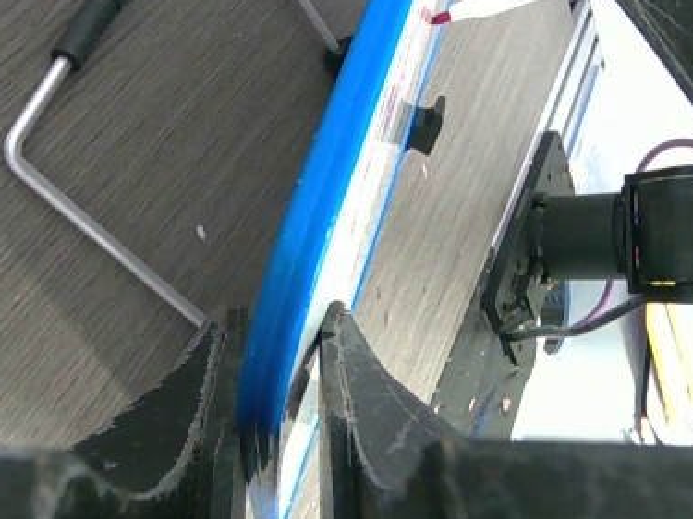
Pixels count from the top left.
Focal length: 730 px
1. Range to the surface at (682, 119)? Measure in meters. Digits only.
0.780
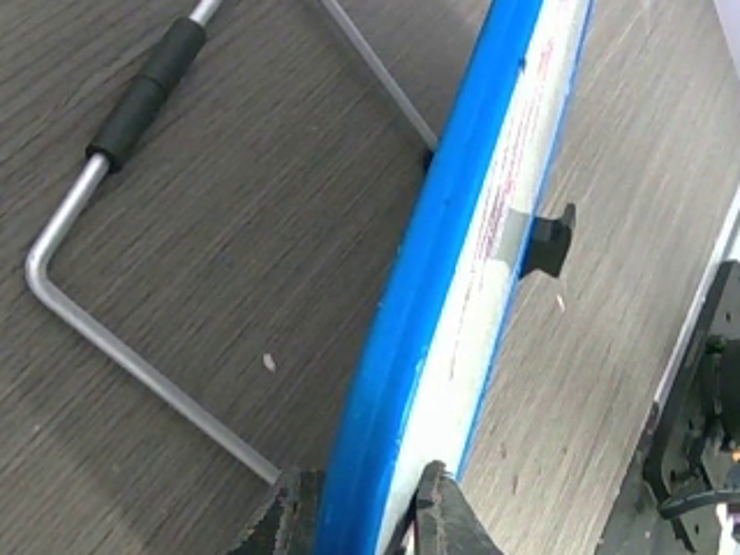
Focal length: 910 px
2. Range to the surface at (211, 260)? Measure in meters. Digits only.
0.262
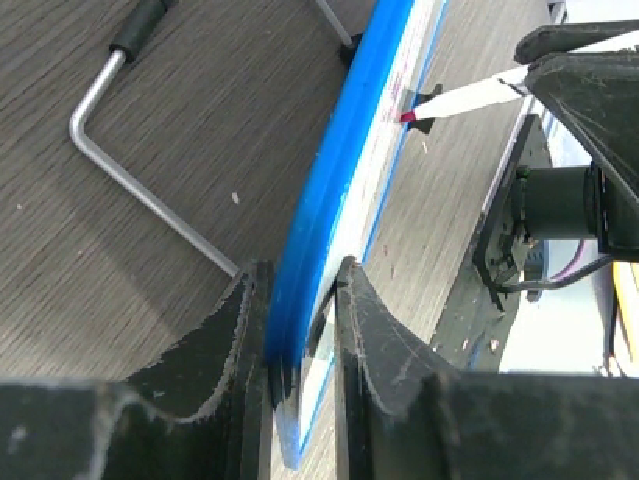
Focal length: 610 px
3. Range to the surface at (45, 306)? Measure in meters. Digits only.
0.195
